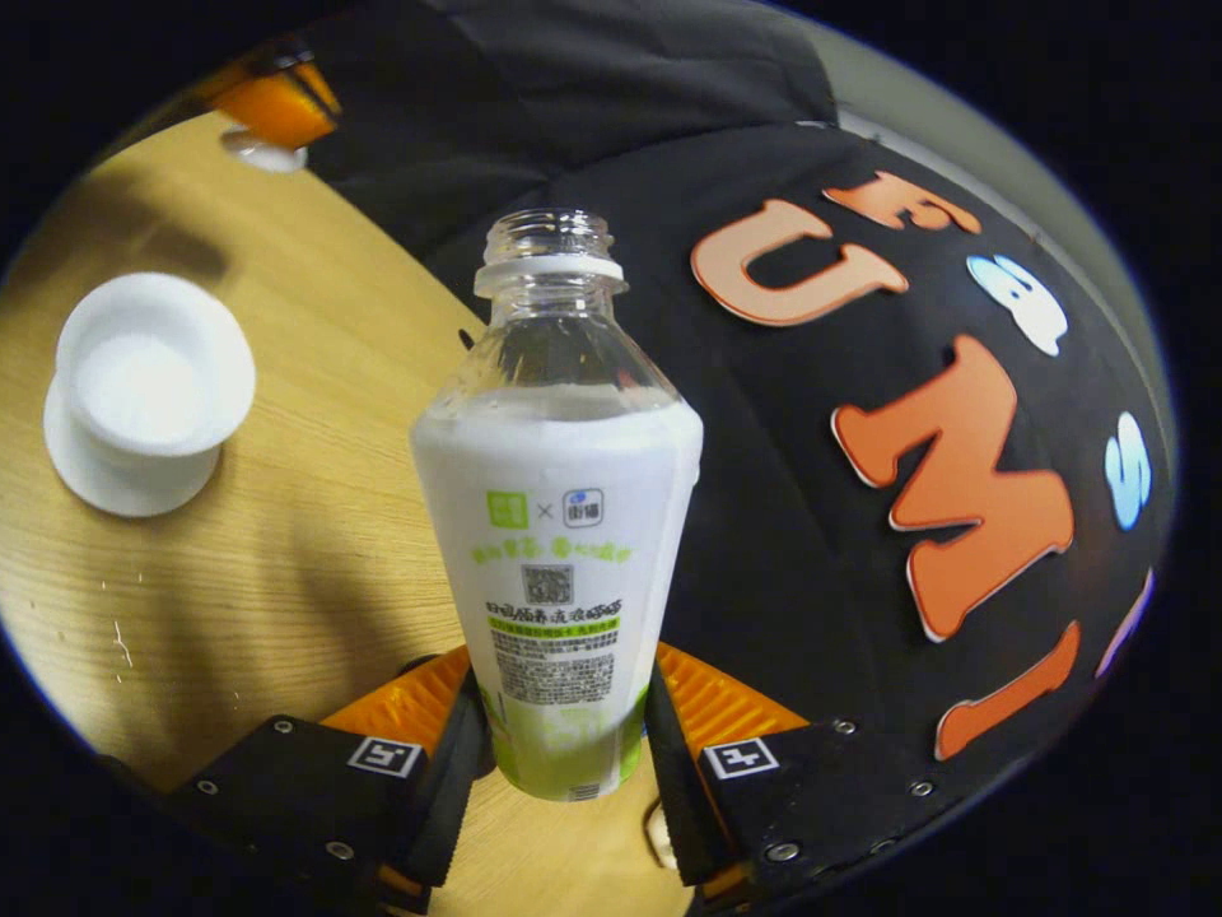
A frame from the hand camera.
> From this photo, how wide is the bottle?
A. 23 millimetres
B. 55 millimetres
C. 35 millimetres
B.
